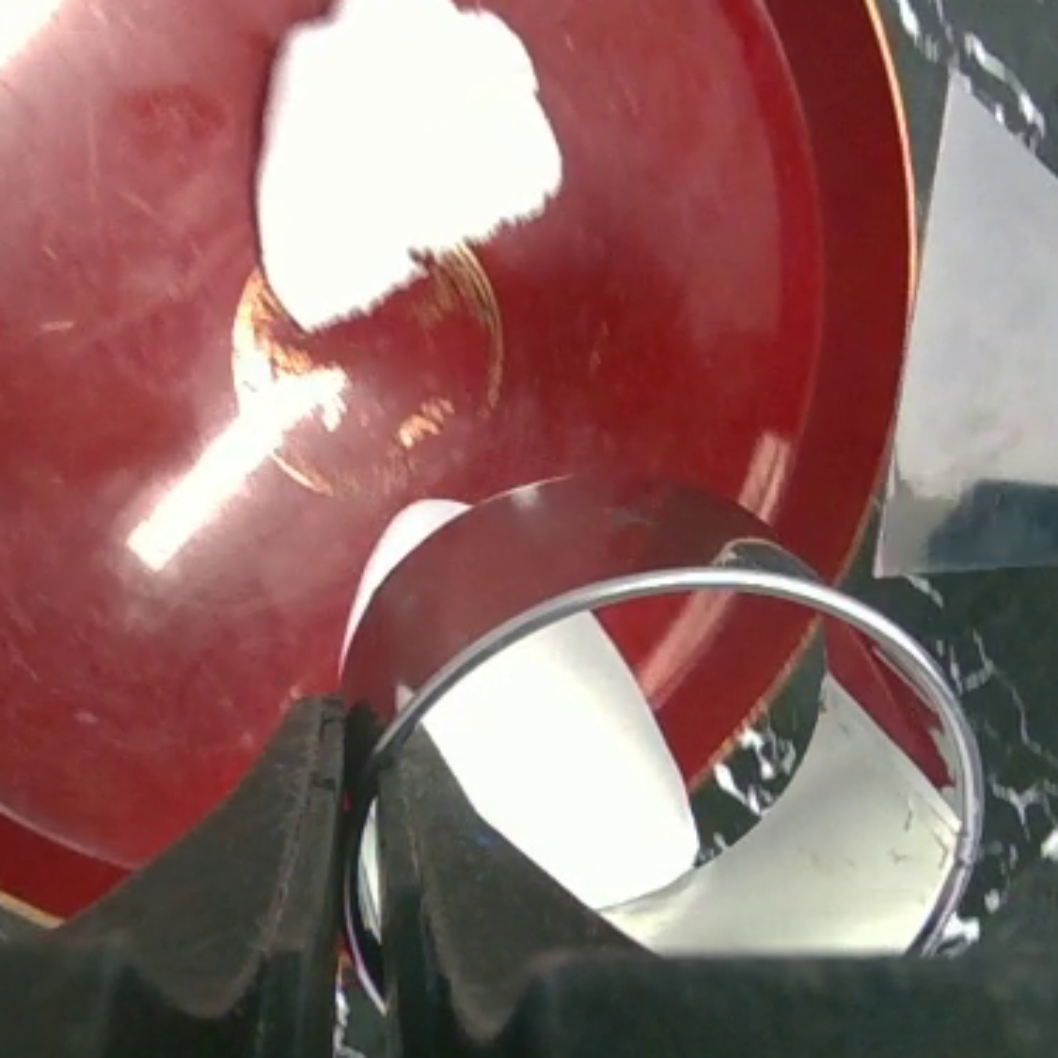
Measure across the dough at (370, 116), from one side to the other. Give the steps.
Real size ~ 5.9 cm
Edges: (316, 21), (447, 252)
Size in pixels = sqrt((447 - 316)**2 + (252 - 21)**2) = 266 px
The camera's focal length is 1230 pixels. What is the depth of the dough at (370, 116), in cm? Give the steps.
Distance = focal length * real size / size in pixels = 1230 * 5.9 / 266 = 27.3 cm
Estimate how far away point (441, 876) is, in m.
0.091
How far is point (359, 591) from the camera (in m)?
0.298
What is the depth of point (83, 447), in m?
0.272
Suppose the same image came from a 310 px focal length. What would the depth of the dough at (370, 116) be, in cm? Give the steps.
Distance = focal length * real size / size in pixels = 310 * 5.9 / 266 = 6.9 cm
